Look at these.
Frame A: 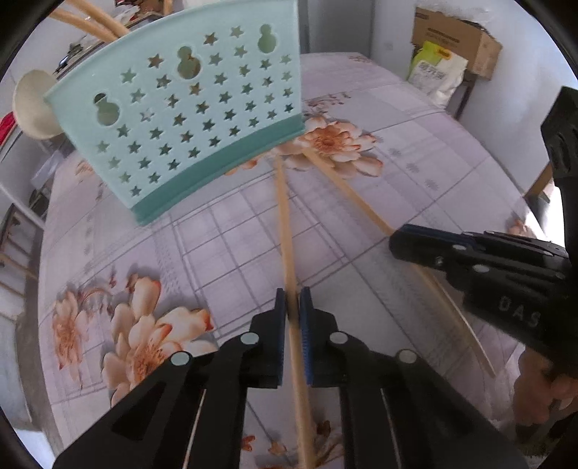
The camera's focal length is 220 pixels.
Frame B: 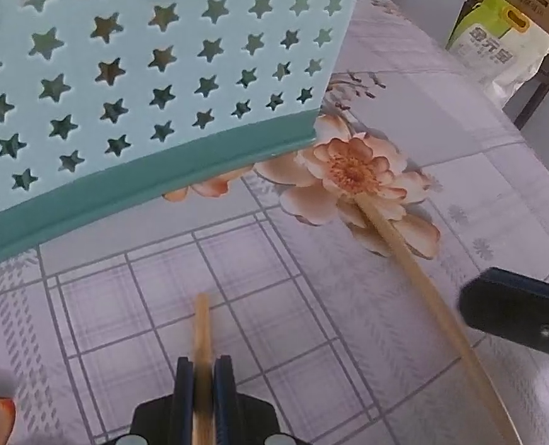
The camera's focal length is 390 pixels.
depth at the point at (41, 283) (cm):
12.7
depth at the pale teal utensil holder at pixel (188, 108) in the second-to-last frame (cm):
12.1
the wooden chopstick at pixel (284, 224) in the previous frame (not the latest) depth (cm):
15.4
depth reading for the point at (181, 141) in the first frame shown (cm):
13.7
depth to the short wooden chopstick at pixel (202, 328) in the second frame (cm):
13.1
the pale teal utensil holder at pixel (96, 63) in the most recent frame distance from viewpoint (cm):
10.3
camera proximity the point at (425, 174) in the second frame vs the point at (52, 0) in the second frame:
point at (52, 0) in the second frame
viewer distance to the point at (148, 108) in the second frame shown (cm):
13.0
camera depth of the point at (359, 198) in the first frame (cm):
16.1
